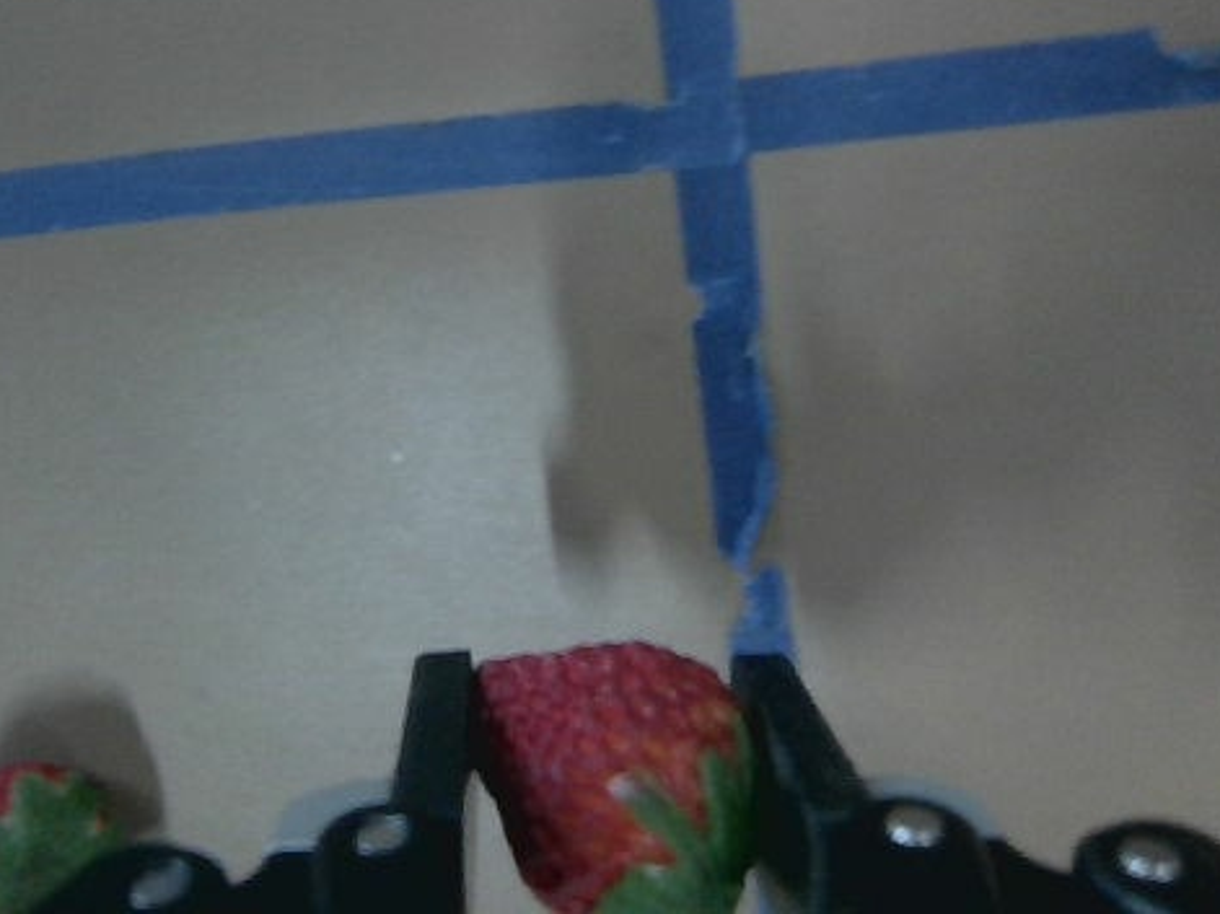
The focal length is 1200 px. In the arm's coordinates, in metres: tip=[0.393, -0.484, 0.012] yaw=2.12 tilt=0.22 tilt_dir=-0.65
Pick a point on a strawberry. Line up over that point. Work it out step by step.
Strawberry: pixel (610, 746)
Where the gripper would land: (624, 658)
Gap right in the picture: about 0.006 m
Gap up in the picture: about 0.019 m, after correcting for the viewing angle (in raw pixels, the point is below the landing spot)
Picture right, in the arm's axes = (cos(yaw), sin(yaw)) = (cos(2.12), sin(2.12)) = (-0.522, 0.853)
Picture up, in the arm's axes = (-sin(yaw), cos(yaw)) = (-0.853, -0.522)
Move = gap right * picture right + gap up * picture up = 0.006 * (-0.522, 0.853) + 0.019 * (-0.853, -0.522) = (-0.019, -0.005) m
Goal = tip + move = (0.393, -0.484) + (-0.019, -0.005) = (0.374, -0.489) m
Distance to move = sqrt((-0.019)^2 + (-0.005)^2) = 0.01965 m
Lined up already (within 0.02 m)? 0.01965 < 0.02, so yes
